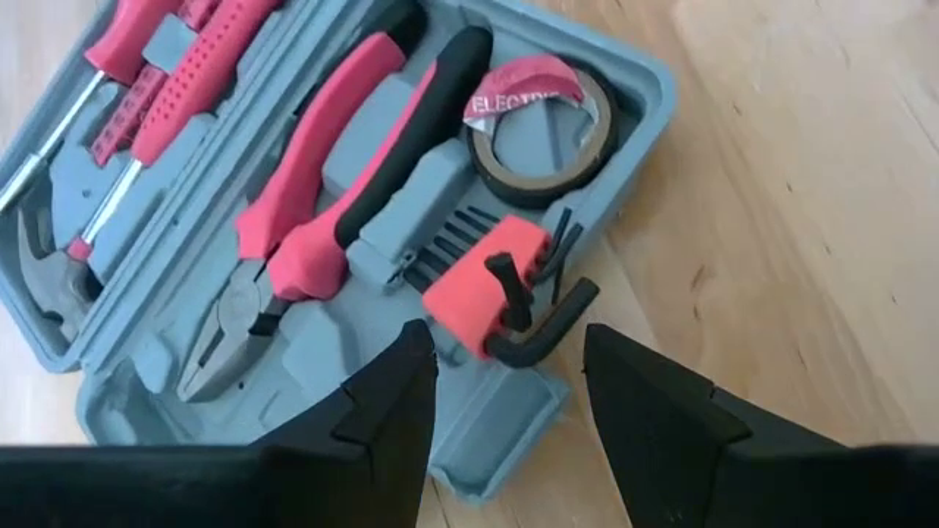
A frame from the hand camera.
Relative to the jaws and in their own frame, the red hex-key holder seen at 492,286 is 0.5 cm to the left, 0.7 cm up and 2.2 cm forward.
